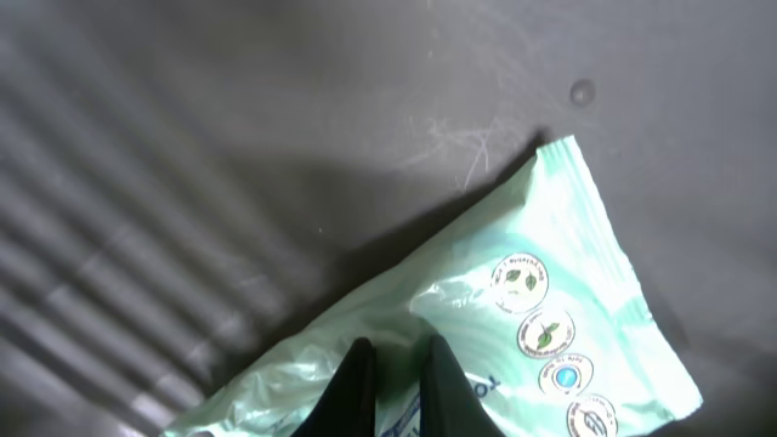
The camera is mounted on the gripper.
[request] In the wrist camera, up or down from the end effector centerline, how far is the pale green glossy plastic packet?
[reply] Viewed through the wrist-mounted camera, the pale green glossy plastic packet is displaced vertically from the gripper's boresight by 15 millimeters up.
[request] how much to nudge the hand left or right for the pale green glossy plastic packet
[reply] I need to move sideways to line up with the pale green glossy plastic packet, and the move is 33 millimeters right.
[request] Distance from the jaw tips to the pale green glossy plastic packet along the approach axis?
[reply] The approach depth from the fingertips to the pale green glossy plastic packet is about 10 millimeters.
